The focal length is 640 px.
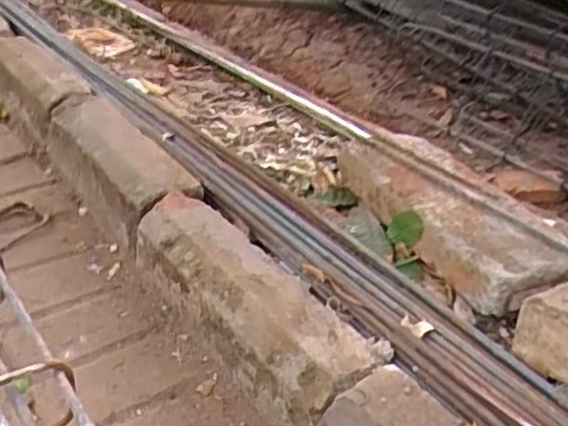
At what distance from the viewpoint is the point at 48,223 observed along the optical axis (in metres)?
0.989

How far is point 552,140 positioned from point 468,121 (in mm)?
233

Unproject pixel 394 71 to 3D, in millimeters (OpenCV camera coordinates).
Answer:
(354, -455, 2078)

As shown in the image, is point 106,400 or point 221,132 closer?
point 106,400

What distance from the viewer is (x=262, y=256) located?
0.826 metres

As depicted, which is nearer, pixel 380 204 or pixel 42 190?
pixel 380 204

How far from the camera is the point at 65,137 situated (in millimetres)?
1045

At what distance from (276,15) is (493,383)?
1.795 m

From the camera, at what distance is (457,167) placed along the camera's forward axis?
3.212 ft

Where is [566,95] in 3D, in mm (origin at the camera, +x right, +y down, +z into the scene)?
(734, -305, 1705)

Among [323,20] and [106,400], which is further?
[323,20]

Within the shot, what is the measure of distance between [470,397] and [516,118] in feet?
4.318

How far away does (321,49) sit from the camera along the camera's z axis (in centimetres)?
215.0

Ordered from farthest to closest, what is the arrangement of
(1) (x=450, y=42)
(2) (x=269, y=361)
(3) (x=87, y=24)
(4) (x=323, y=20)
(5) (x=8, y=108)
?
(4) (x=323, y=20), (1) (x=450, y=42), (3) (x=87, y=24), (5) (x=8, y=108), (2) (x=269, y=361)

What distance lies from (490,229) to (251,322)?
0.342 meters

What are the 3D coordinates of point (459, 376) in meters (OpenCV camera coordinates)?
(0.180, 0.168, 0.668)

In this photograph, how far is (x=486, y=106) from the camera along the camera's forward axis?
73.62 inches

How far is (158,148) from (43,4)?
24.63 inches

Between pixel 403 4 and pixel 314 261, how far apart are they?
5.890 ft

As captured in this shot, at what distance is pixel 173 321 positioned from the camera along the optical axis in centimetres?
84.7

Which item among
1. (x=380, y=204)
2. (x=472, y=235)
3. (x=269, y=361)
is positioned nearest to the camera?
(x=269, y=361)

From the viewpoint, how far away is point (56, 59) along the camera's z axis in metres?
1.169

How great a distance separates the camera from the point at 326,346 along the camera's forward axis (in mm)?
689
